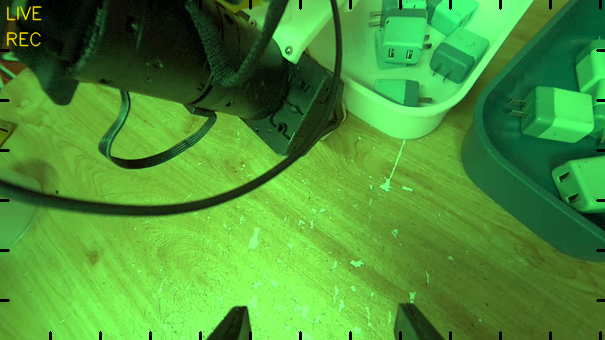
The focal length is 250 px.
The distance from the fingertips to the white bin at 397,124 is 18.2 centimetres.
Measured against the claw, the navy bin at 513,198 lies right.
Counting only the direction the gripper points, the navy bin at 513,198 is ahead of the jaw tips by 10.9 centimetres.
